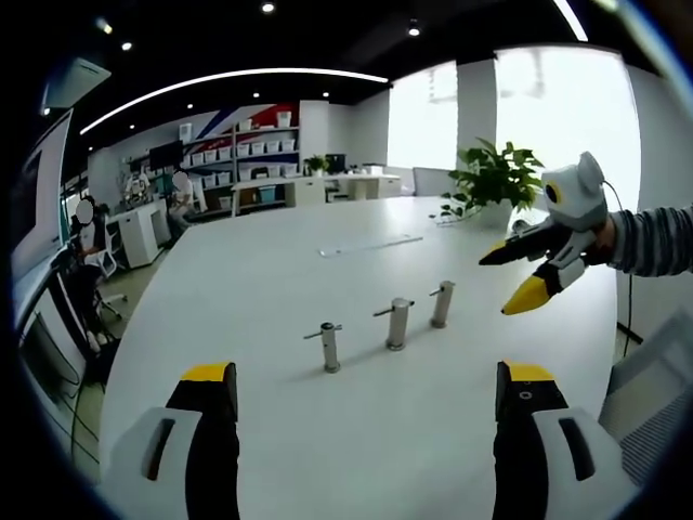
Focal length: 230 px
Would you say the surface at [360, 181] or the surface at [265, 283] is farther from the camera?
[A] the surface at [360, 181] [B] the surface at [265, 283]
[A] the surface at [360, 181]

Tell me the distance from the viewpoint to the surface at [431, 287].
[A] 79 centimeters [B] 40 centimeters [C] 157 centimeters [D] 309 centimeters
[B] 40 centimeters

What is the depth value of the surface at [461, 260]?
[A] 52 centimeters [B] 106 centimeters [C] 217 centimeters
[A] 52 centimeters

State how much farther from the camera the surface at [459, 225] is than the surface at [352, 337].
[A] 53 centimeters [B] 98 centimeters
[A] 53 centimeters

